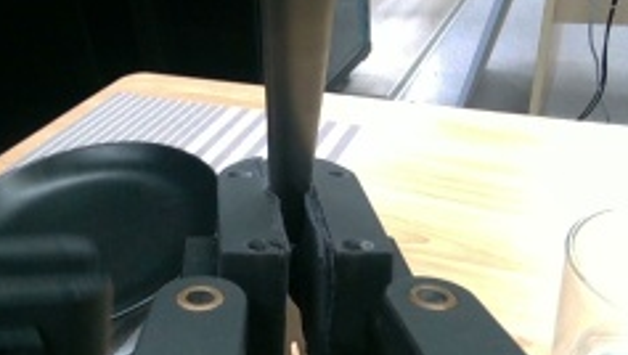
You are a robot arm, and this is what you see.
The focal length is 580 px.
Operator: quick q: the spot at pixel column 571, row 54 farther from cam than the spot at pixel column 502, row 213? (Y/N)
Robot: Y
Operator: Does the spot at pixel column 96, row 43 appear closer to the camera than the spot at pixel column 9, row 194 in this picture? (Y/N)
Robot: N
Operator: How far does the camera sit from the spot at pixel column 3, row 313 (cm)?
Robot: 11.1
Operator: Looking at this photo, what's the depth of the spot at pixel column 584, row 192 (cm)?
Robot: 41.4
